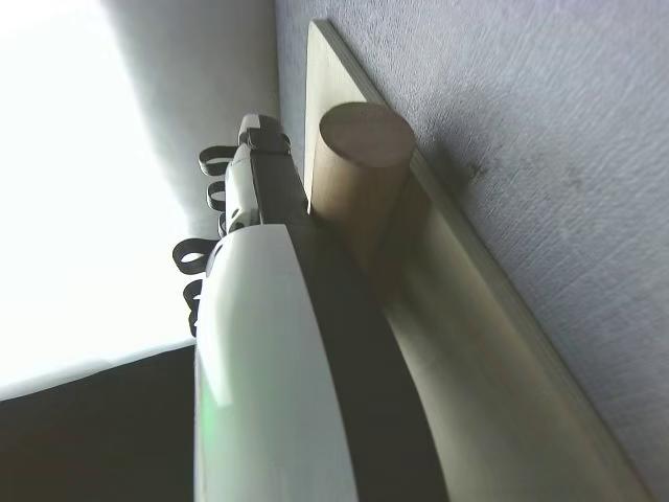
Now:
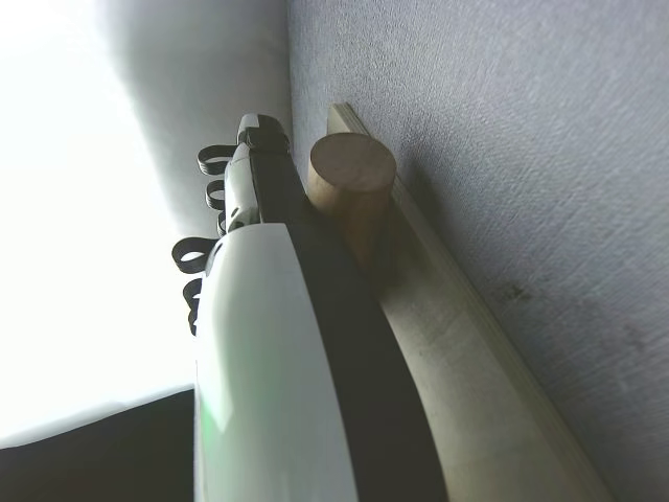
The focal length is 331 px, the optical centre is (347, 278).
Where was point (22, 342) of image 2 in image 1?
[5, 292]
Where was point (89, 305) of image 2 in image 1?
[73, 255]
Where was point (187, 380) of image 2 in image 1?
[174, 339]
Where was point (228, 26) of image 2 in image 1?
out of view
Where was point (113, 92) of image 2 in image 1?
[94, 22]
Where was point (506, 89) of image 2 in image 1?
out of view
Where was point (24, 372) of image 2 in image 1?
[8, 324]
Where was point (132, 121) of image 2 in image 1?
[113, 55]
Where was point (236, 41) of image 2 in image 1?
out of view
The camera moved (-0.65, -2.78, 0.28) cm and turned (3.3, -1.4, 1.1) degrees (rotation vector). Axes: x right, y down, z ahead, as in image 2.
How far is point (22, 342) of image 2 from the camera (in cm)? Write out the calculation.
Match in image 1: (5, 292)
Lens distortion: too large to triangulate
Depth by eye ≈ 33.6 cm
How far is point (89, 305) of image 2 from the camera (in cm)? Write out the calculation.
Match in image 1: (73, 255)
Lens distortion: too large to triangulate
Depth by eye ≈ 33.8 cm
